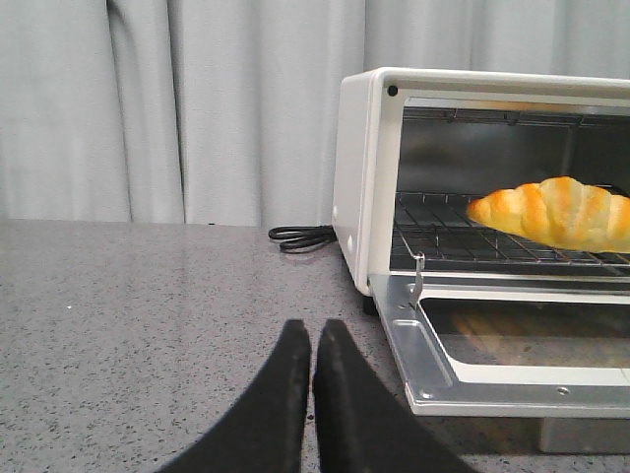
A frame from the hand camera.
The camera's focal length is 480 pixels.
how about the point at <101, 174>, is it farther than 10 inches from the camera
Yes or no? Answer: Yes.
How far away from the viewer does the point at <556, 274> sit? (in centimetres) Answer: About 41.8 centimetres.
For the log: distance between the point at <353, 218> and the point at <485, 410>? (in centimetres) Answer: About 20.5 centimetres.
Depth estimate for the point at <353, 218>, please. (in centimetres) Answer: About 42.0 centimetres.
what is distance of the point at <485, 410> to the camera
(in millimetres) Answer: About 247 millimetres.
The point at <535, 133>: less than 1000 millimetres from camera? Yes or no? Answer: Yes.
